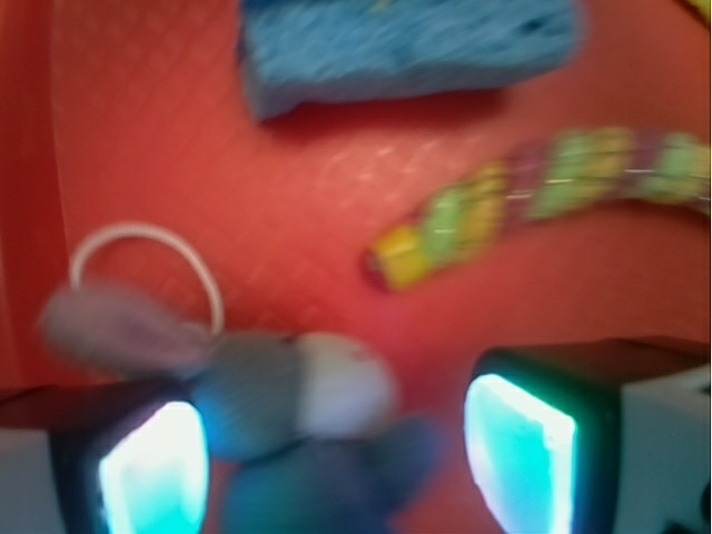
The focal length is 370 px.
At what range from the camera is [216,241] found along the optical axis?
0.309 feet

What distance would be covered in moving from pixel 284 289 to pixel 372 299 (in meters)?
0.023

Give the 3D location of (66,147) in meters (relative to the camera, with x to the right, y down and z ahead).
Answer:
(-0.072, -0.033, 0.092)

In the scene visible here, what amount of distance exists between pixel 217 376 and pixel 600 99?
0.119 meters

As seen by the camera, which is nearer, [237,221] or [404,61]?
[404,61]

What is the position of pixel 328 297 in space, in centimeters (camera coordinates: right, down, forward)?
(-0.2, 0.7, 9.5)

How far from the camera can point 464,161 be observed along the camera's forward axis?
95mm

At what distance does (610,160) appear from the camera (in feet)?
0.253

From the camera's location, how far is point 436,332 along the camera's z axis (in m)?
0.097

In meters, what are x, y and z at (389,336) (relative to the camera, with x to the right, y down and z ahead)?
(0.014, 0.017, 0.096)

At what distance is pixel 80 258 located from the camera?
0.306 ft

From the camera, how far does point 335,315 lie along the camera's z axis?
9.6cm

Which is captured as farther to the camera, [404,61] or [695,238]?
[695,238]

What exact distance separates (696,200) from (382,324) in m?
0.087

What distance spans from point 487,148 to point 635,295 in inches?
2.34

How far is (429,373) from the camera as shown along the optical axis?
97 mm

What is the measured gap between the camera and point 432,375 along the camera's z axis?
0.097 meters

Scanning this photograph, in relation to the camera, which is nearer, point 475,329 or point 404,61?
point 404,61

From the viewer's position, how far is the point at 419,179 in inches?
3.74

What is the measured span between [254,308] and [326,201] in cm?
3.3

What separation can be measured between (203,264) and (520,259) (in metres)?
0.083
